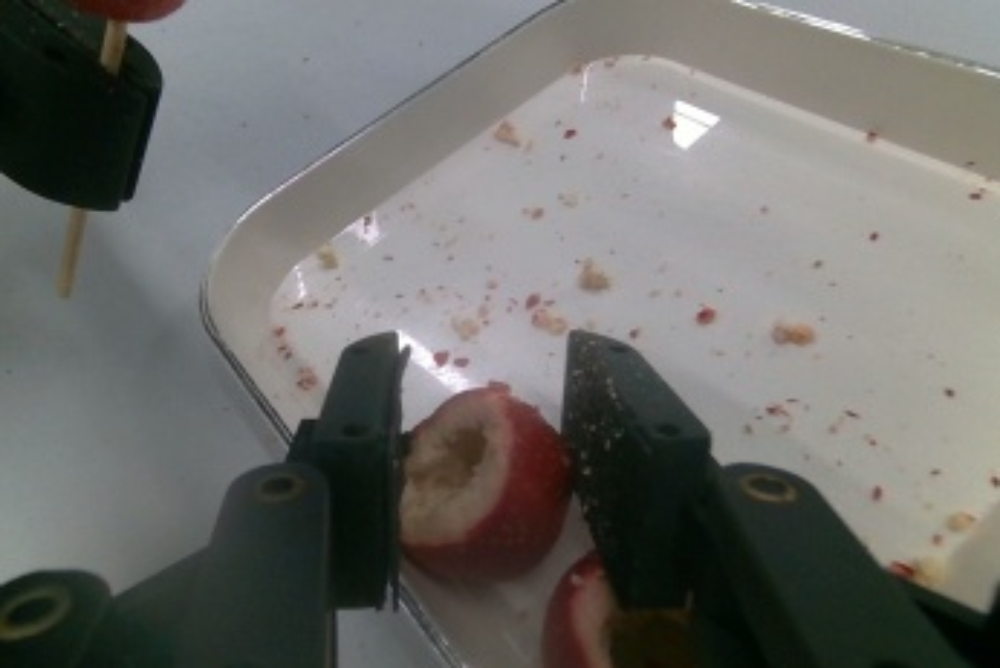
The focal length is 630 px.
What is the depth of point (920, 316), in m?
0.113
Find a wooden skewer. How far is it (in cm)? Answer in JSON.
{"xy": [114, 30], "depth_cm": 8.7}
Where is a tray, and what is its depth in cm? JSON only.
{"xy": [706, 180], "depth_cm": 14.4}
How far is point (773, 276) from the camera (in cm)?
12.5
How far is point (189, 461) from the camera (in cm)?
13.7
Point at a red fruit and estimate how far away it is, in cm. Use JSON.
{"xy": [463, 440], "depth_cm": 8.9}
